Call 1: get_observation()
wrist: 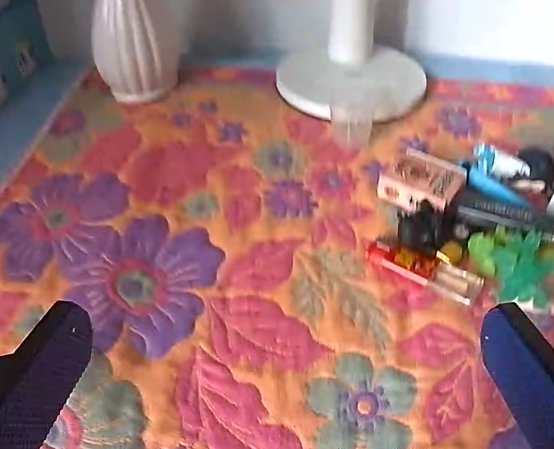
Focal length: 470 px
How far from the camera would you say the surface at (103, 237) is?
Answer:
0.308 m.
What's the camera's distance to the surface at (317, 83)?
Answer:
0.438 m.
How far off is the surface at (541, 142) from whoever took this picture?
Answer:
0.384 m.
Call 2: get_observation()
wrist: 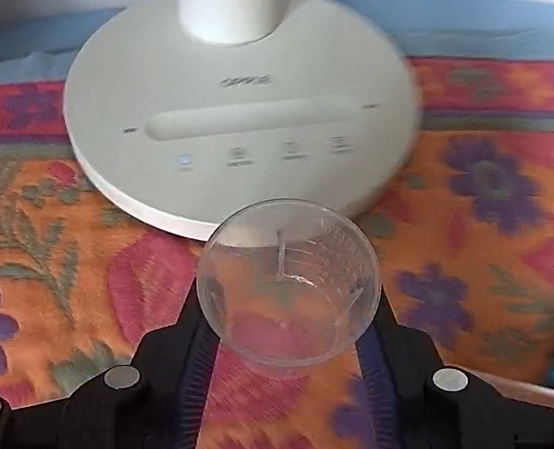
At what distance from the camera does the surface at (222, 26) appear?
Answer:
0.193 m.
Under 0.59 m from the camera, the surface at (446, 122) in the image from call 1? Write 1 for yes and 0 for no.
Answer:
1
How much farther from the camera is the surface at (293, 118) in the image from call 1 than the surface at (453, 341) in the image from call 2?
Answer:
0.269 m.
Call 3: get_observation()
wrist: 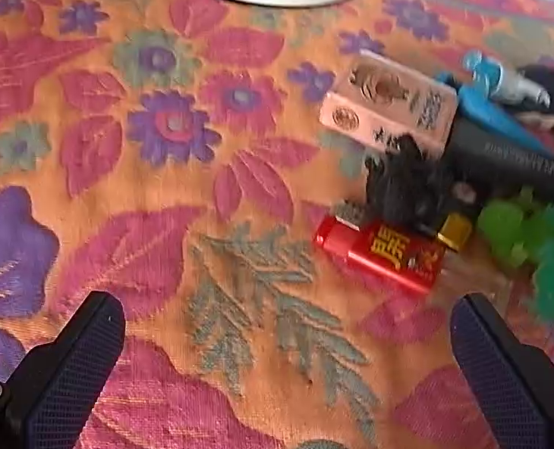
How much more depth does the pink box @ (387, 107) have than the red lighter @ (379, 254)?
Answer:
0.031 m.
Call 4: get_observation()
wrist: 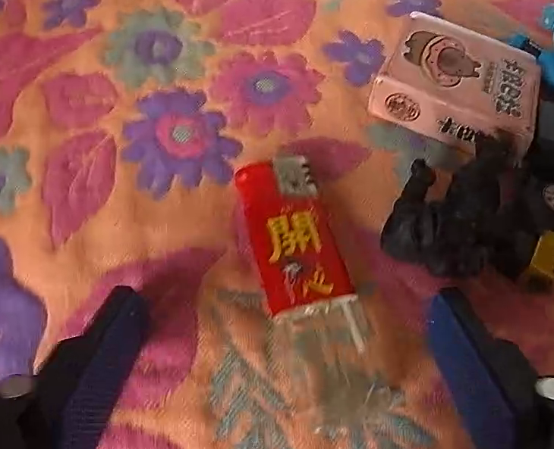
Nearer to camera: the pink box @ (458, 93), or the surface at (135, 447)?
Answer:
The surface at (135, 447).
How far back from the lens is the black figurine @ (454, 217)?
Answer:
0.119 m.
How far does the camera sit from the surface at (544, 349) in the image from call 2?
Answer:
0.149 m.
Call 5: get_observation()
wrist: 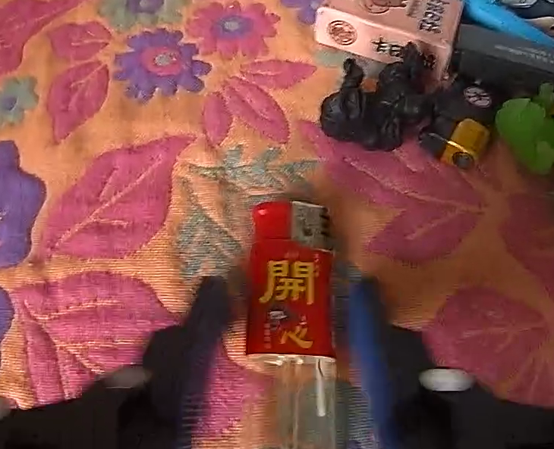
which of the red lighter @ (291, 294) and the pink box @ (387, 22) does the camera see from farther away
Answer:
The pink box.
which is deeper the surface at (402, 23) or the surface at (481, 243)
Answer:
The surface at (402, 23).
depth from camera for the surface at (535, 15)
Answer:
0.181 m.
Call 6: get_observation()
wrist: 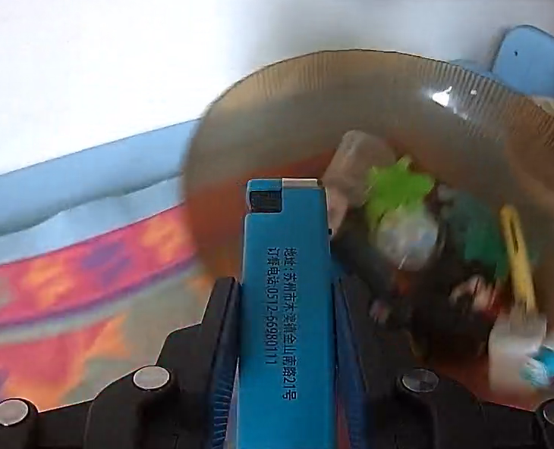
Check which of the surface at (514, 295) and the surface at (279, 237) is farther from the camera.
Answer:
The surface at (514, 295).
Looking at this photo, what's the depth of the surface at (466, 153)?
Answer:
0.324 m.
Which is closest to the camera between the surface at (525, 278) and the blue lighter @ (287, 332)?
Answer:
The blue lighter @ (287, 332).
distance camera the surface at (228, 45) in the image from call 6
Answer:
0.334 m.
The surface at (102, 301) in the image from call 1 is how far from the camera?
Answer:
0.269 m.
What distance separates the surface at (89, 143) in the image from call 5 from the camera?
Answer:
0.152 m.
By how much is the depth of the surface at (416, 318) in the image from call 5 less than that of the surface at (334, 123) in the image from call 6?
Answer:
0.195 m.
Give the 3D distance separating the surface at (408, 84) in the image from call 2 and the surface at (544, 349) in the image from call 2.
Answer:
0.128 m.
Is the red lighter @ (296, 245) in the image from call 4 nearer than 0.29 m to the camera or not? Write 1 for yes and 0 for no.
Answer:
1
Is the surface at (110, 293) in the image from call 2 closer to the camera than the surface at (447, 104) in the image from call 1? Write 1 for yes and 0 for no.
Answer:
1
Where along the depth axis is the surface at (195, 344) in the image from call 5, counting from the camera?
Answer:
0.103 m.
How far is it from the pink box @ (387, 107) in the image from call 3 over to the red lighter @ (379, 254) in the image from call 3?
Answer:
0.069 m.
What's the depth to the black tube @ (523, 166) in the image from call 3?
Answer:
0.178 m.
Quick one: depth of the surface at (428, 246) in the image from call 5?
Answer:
0.137 m.
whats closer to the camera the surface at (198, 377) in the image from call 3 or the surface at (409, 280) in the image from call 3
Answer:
The surface at (198, 377) in the image from call 3.
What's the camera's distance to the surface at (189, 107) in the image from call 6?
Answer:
0.357 m.
